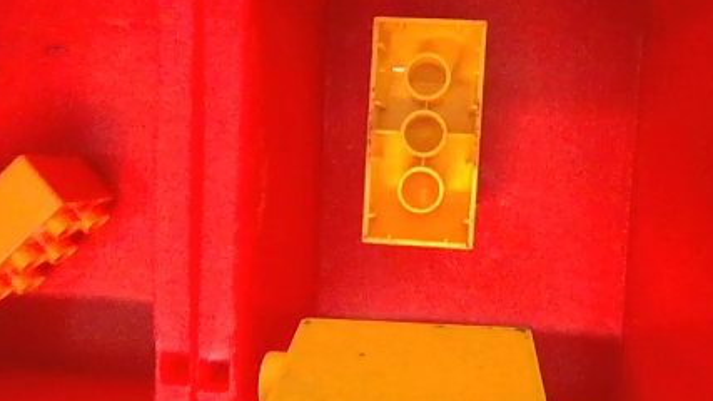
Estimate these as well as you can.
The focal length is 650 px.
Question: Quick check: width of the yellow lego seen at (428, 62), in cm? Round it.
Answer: I'd estimate 3cm.

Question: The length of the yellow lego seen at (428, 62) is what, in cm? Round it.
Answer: close to 6cm

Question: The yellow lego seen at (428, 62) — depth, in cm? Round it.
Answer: Around 18cm.

